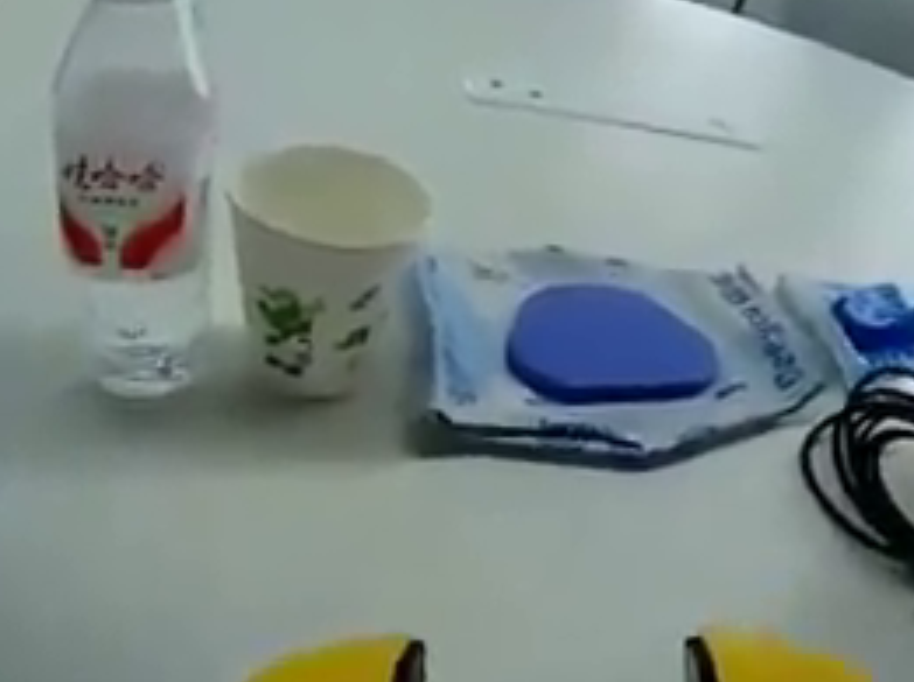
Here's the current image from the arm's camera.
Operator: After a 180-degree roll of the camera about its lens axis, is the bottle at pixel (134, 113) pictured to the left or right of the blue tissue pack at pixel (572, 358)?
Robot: right
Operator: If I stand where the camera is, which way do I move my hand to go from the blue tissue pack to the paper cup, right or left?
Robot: left
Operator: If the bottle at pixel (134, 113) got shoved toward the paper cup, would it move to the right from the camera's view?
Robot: yes
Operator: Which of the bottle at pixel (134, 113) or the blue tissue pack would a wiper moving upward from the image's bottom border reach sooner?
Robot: the blue tissue pack
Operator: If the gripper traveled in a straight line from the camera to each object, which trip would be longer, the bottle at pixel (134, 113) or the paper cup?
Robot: the paper cup
